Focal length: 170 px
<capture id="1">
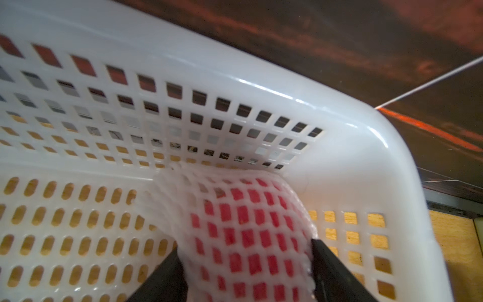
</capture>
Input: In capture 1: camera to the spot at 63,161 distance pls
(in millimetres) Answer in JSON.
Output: {"estimate_mm": 110}
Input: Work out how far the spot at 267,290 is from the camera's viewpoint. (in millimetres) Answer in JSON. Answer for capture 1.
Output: {"estimate_mm": 69}
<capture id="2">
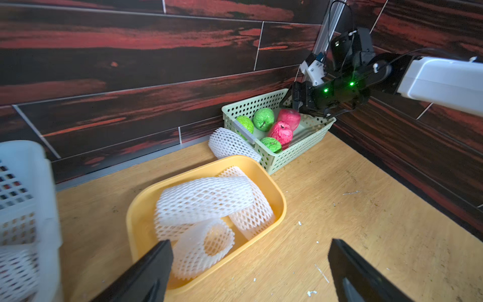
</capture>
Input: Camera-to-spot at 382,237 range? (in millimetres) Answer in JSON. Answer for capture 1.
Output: {"estimate_mm": 96}
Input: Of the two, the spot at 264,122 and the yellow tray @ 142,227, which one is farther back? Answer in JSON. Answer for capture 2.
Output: {"estimate": "spot at 264,122"}
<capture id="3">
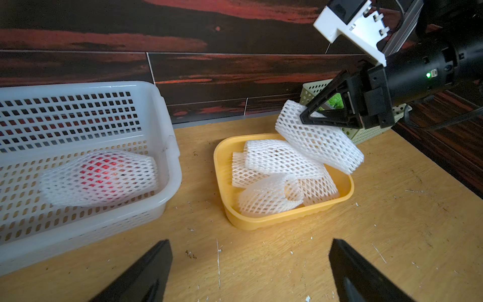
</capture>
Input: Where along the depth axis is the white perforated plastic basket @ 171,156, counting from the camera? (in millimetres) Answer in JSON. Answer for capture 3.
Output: {"estimate_mm": 229}
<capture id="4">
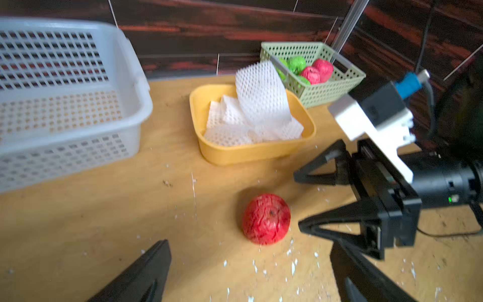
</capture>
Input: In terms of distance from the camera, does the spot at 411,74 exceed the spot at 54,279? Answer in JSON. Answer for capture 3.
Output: {"estimate": false}
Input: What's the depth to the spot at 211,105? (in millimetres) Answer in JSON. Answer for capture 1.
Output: {"estimate_mm": 75}
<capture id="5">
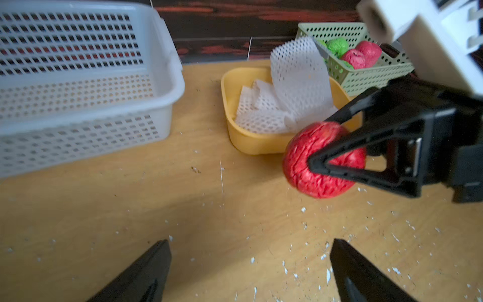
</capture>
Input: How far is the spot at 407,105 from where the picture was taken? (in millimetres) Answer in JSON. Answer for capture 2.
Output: {"estimate_mm": 466}
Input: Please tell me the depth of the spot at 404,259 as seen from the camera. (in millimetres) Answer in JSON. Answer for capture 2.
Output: {"estimate_mm": 345}
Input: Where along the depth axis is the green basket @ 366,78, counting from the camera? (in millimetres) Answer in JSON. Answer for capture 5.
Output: {"estimate_mm": 414}
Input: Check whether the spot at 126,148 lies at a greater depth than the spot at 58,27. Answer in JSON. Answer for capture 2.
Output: {"estimate": true}
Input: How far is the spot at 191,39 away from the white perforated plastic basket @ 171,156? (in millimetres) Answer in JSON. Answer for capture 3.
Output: {"estimate_mm": 220}
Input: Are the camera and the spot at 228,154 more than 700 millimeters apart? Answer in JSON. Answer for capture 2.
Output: {"estimate": false}
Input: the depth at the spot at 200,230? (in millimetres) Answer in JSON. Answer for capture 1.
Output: {"estimate_mm": 74}
